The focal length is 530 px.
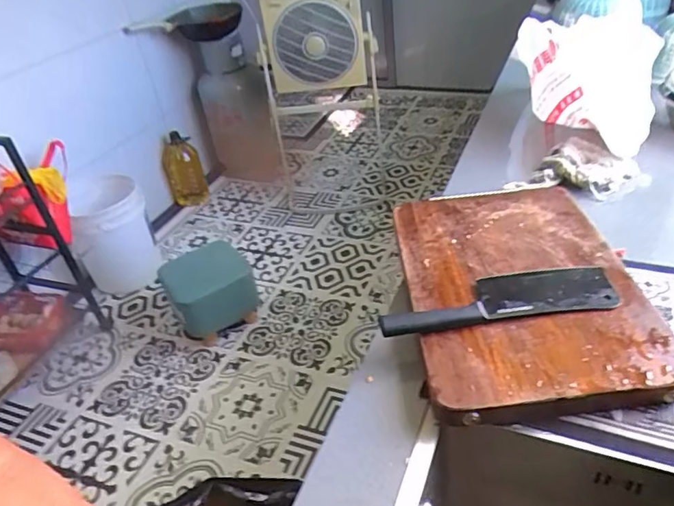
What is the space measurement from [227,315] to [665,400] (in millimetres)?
1515

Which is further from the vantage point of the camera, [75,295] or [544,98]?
[75,295]

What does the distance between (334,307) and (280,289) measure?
0.255 metres

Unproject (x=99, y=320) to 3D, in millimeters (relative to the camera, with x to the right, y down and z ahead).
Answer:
(-846, 241, 1939)

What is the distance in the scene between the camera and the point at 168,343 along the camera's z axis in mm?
1860

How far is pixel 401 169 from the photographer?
258.6 cm

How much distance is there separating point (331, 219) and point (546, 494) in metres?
1.850

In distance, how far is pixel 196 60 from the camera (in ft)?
8.020

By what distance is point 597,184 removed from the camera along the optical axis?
0.836 m

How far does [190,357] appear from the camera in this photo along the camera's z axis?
1.806m

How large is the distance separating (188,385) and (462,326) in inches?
51.49

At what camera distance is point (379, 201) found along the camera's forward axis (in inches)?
93.00

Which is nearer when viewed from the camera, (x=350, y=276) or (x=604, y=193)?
(x=604, y=193)

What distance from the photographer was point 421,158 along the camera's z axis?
2.685 m

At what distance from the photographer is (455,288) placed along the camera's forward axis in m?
0.653

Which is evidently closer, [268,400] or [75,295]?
[268,400]

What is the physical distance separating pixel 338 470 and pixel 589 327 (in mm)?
320

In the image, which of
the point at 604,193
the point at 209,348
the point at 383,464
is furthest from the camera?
the point at 209,348

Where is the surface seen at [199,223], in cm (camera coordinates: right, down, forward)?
(-63.3, -13.4, 248.3)

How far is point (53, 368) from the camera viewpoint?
181.9 centimetres

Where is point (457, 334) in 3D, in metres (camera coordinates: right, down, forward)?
(0.138, 0.094, 0.603)

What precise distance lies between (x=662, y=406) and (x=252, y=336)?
1.461 m

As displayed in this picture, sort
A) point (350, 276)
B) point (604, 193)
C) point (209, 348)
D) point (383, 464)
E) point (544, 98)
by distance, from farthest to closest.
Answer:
point (350, 276)
point (209, 348)
point (544, 98)
point (604, 193)
point (383, 464)
